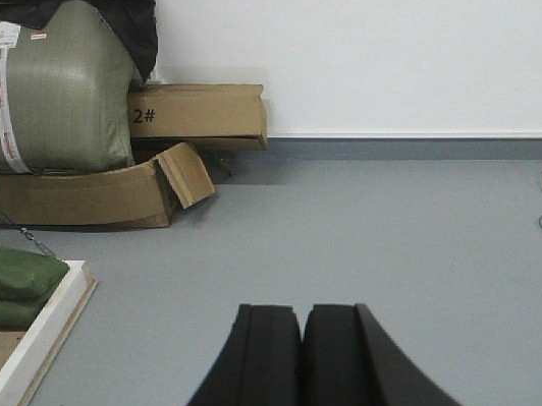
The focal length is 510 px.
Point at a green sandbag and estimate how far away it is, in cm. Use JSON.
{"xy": [15, 280], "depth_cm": 129.7}
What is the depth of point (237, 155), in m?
2.252
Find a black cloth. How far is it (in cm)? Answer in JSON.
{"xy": [28, 2], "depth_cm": 166.9}
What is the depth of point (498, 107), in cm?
210.0
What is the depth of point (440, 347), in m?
1.312
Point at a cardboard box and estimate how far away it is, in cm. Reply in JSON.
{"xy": [208, 116], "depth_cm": 186.6}
